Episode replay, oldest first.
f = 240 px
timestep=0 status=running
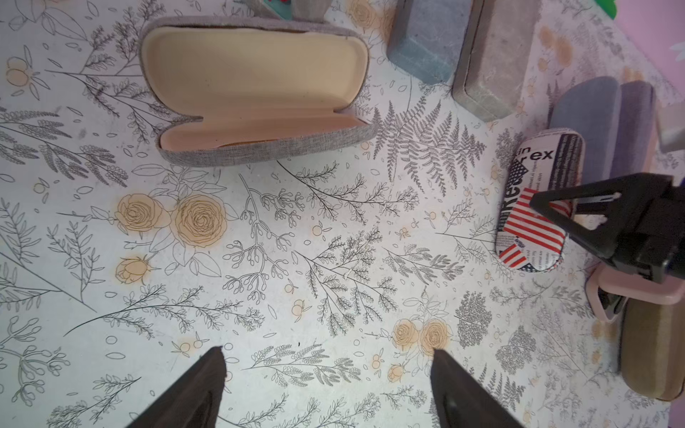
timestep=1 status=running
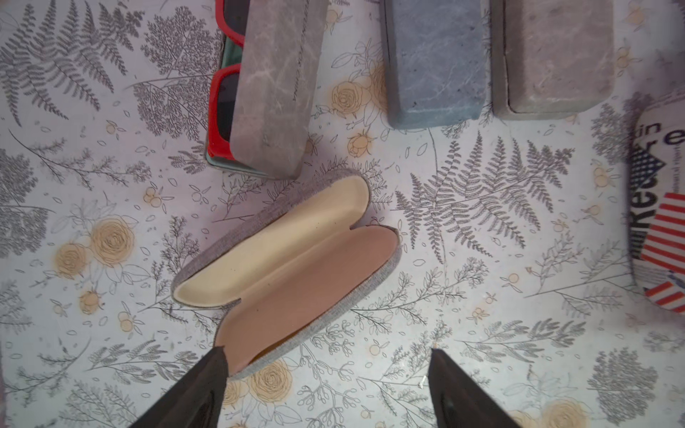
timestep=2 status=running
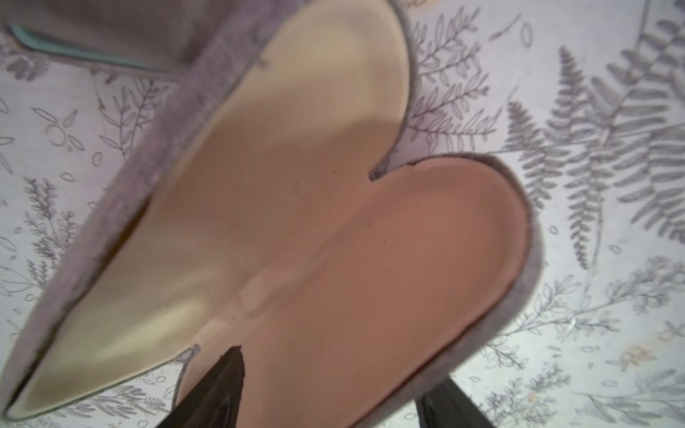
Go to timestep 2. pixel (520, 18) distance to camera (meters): 0.08
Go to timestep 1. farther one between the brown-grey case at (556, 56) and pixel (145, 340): pixel (145, 340)
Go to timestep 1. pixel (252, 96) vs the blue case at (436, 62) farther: blue case at (436, 62)
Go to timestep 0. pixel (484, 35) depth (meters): 0.26
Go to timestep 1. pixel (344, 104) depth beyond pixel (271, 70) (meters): 0.08
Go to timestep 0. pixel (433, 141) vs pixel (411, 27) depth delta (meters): 0.05
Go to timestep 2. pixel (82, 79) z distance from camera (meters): 0.09
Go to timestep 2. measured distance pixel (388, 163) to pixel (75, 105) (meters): 0.12
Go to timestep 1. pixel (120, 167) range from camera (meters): 0.21
